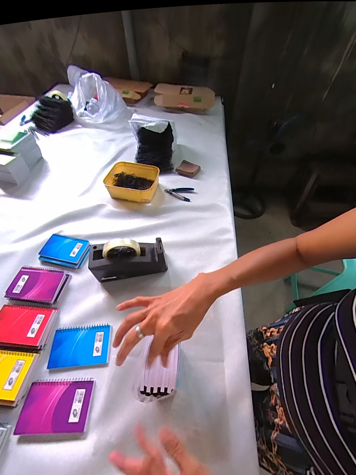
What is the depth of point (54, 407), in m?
0.382
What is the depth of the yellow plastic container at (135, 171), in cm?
77.4
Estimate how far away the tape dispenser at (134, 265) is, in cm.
53.5
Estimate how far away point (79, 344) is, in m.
0.452
